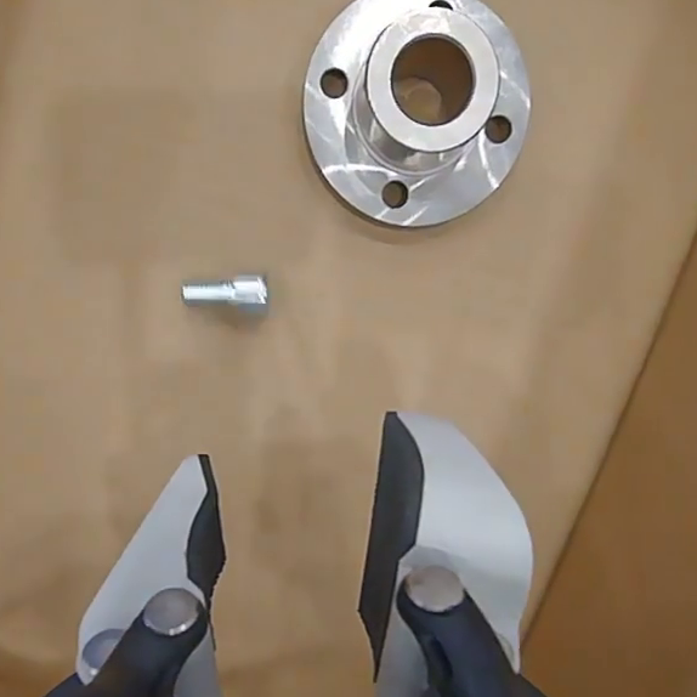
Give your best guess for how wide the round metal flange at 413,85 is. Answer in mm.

56

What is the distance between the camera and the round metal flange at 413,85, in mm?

139

